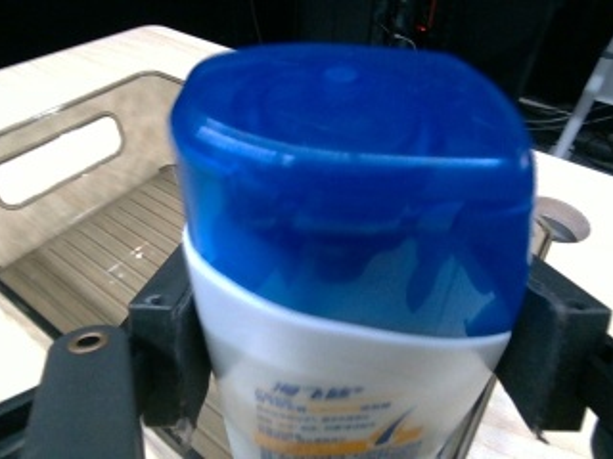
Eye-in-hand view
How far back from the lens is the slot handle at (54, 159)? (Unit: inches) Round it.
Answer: 13 inches.
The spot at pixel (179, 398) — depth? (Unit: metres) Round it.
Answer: 0.07 metres.
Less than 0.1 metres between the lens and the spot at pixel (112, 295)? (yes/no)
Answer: No.
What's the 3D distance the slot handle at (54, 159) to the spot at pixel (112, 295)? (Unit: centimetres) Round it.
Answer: 16 centimetres.
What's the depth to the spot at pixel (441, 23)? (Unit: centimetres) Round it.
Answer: 134 centimetres.
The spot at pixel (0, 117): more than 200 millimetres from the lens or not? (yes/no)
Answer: Yes.
